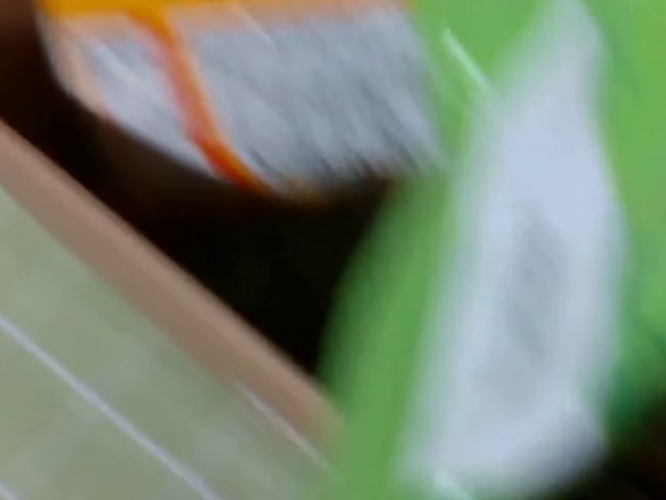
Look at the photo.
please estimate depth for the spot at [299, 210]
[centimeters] approx. 27.6 cm
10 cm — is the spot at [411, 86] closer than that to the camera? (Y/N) N
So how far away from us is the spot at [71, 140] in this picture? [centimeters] approx. 36.2 cm
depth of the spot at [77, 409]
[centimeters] approx. 41.0 cm
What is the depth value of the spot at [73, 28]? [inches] approx. 10.5 in
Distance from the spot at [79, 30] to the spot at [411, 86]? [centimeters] approx. 8.0 cm
